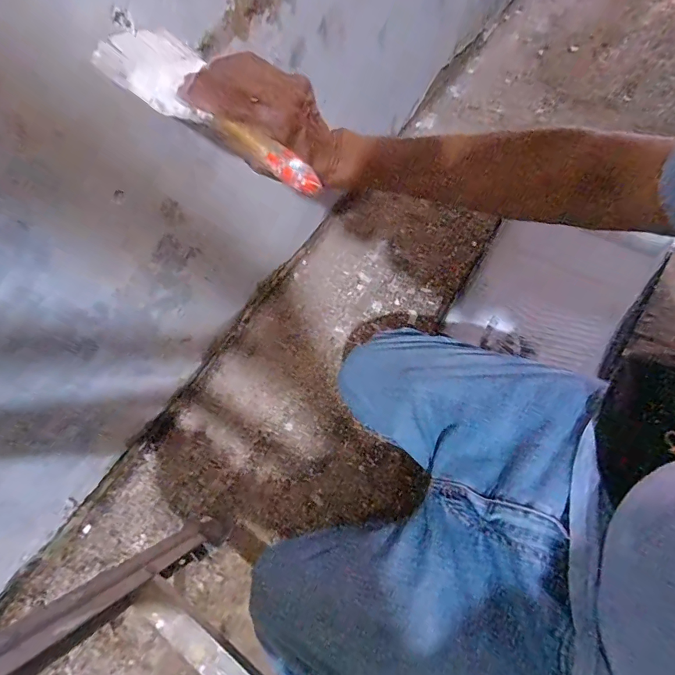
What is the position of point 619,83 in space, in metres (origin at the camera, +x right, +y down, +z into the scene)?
(0.670, -0.603, 0.966)

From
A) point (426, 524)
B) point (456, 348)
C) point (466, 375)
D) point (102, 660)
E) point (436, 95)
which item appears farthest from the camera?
point (436, 95)

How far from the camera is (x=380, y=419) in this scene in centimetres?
52.6

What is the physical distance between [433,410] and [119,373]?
0.399m

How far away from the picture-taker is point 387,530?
0.440m

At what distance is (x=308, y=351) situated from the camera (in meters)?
0.763

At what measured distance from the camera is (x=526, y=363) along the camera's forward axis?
19.19 inches

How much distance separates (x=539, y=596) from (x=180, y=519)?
0.535 m

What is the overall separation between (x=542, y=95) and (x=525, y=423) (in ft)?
2.989

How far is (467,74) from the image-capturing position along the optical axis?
1.015 metres

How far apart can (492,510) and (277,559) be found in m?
0.232

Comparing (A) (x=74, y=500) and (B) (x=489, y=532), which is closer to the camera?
(B) (x=489, y=532)

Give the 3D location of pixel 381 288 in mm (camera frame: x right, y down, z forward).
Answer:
(88, -98, 817)

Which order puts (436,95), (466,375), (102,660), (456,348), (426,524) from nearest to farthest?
1. (426,524)
2. (466,375)
3. (456,348)
4. (102,660)
5. (436,95)

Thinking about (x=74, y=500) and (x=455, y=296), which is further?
(x=455, y=296)

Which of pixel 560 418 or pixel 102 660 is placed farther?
pixel 102 660

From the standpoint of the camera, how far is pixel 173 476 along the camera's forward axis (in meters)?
0.688

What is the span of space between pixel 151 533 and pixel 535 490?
1.919 feet

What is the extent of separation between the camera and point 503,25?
1067 millimetres

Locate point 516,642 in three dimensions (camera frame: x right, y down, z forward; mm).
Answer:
(154, 263, 350)

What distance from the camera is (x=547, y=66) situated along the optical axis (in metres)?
1.015

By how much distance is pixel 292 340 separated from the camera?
76.9 cm

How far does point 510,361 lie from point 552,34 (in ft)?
3.509
